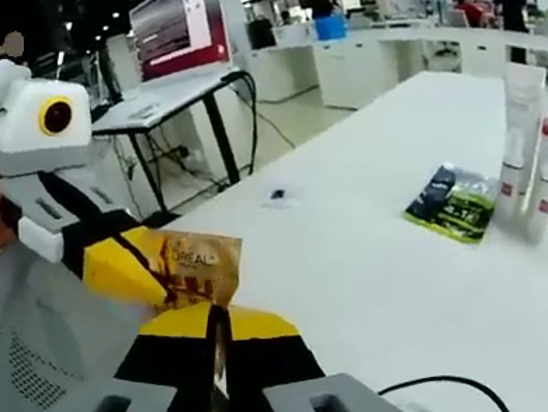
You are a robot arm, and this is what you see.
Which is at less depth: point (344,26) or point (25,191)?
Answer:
Point (25,191) is closest.
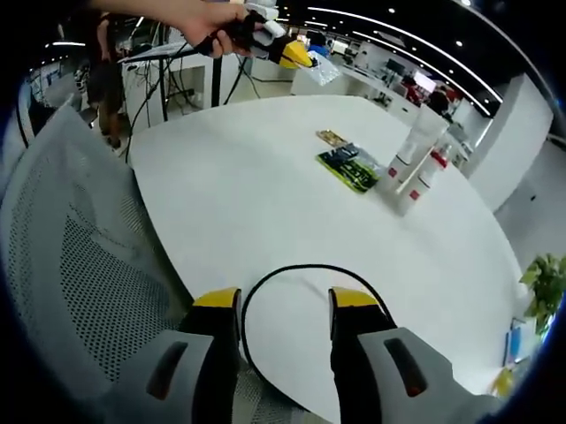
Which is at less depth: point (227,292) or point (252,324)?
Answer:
Point (227,292) is closest.
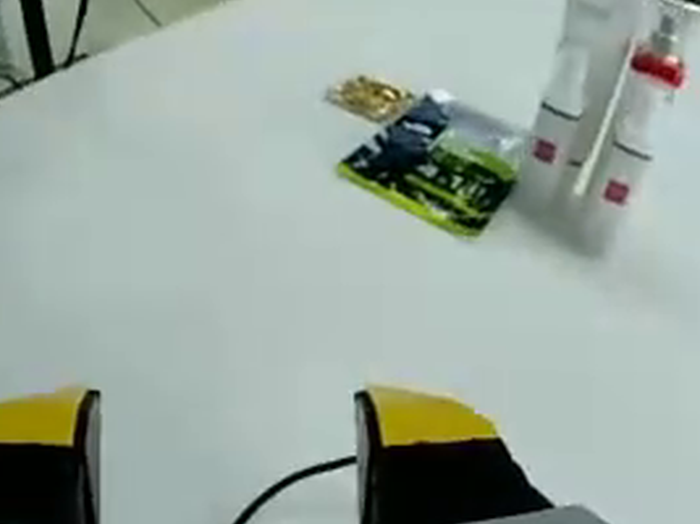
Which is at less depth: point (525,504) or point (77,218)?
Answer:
Point (525,504) is closest.
